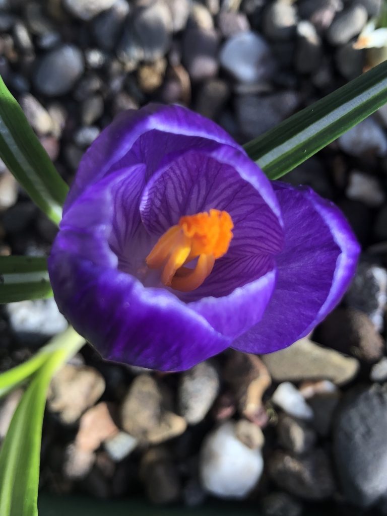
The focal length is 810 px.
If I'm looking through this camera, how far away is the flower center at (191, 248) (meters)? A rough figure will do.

0.14 m

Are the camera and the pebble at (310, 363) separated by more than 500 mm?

No

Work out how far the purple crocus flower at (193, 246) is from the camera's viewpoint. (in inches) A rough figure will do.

6 in

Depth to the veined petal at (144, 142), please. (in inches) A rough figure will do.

5 in

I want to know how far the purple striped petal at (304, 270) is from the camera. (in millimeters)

137 mm

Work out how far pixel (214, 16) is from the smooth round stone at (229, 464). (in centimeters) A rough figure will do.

13 cm

